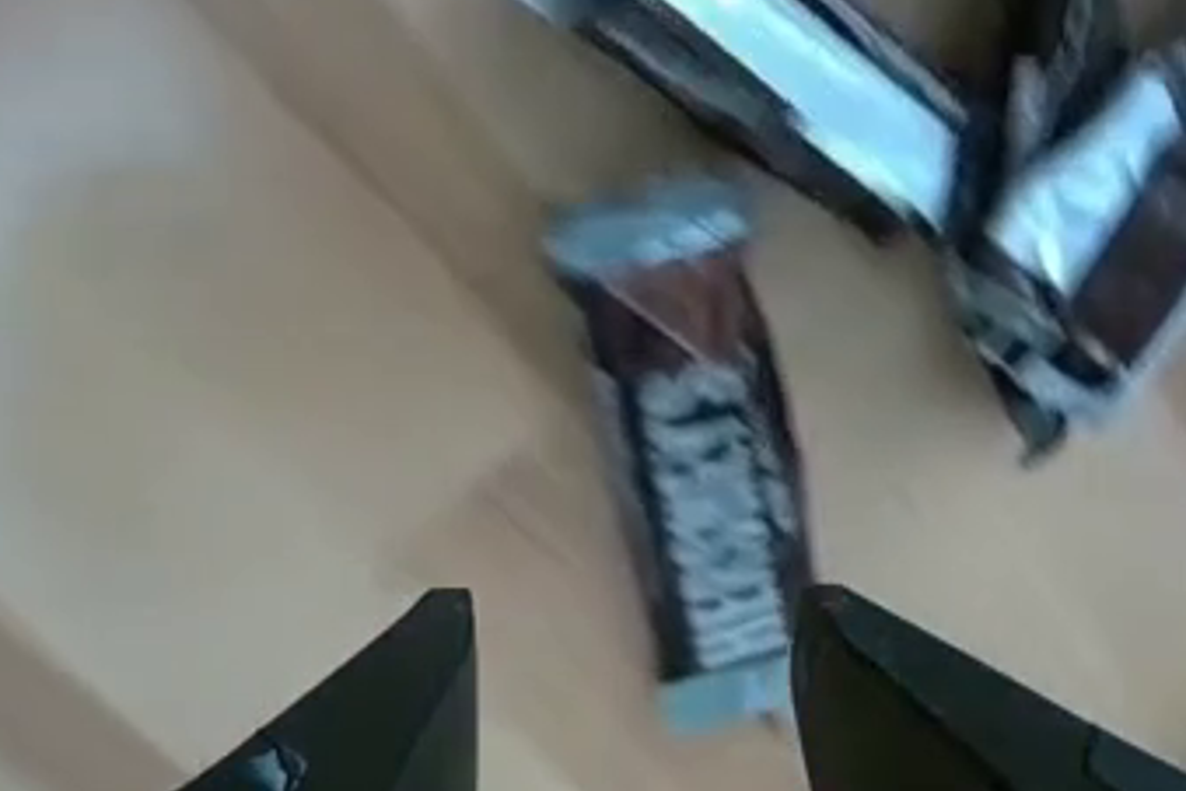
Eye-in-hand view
A gripper closing on the dark brown candy bar located at x=645, y=253 needs an opening of about 1.1 in.
By my estimate, the dark brown candy bar located at x=645, y=253 is 6.3 in from the camera.
